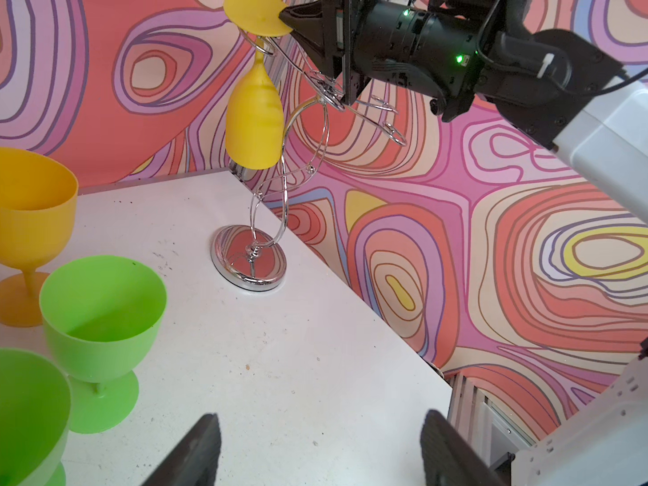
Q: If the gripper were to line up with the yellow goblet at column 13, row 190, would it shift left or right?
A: Left
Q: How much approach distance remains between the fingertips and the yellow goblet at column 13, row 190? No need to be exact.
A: 9 in
